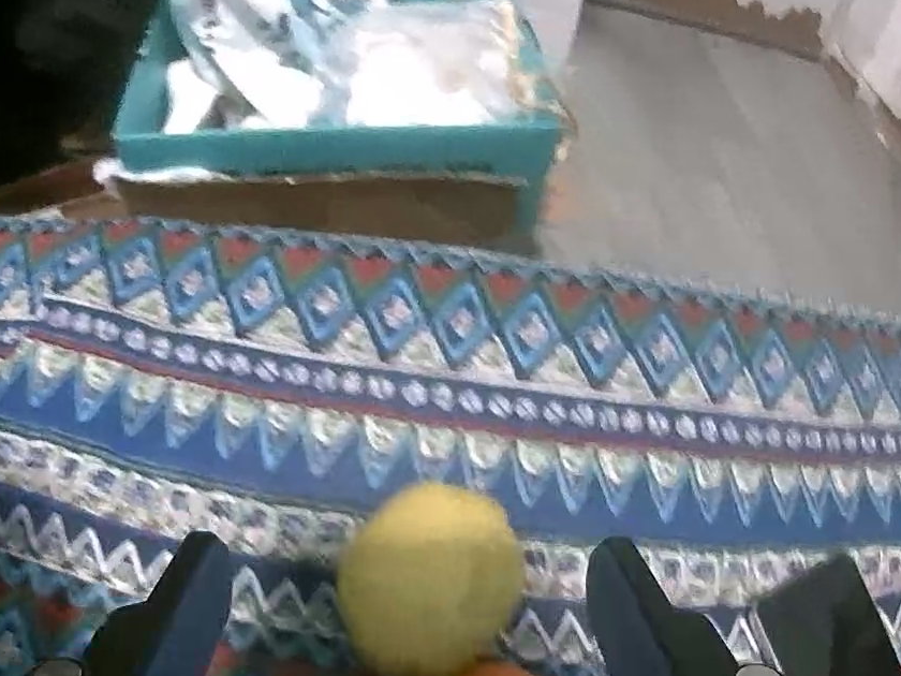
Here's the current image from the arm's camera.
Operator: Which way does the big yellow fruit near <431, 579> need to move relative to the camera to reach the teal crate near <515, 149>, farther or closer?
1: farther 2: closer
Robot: 1: farther
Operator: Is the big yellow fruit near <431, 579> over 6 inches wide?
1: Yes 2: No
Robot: 2: No
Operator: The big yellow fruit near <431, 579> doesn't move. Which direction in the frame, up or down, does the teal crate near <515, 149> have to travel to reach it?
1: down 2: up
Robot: 1: down
